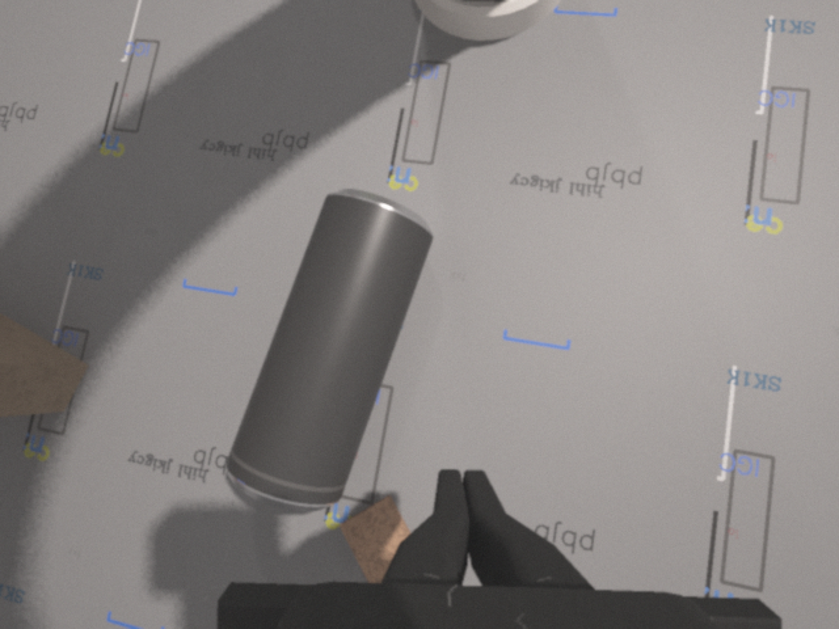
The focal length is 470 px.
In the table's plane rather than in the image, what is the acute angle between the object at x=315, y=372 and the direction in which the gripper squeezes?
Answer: ~72°
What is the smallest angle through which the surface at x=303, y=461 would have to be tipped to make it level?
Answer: ~28°
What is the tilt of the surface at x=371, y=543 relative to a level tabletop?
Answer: ~0°
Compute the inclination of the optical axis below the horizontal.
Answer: ~79°
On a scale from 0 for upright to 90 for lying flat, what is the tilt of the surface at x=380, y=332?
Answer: ~33°
